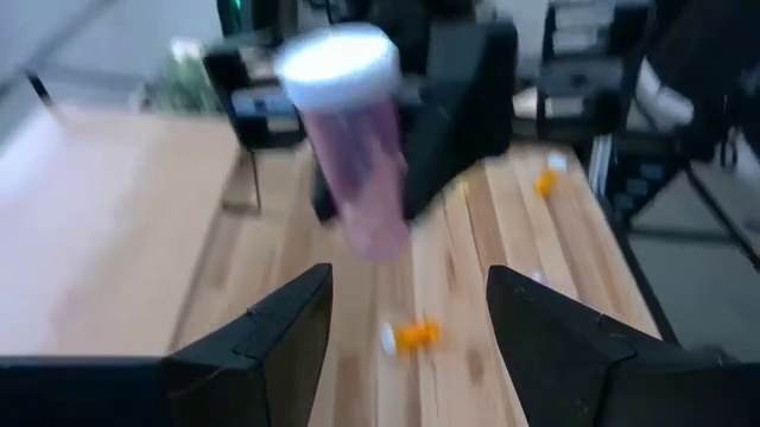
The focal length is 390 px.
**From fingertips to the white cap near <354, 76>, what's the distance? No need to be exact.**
6 centimetres from the fingertips.

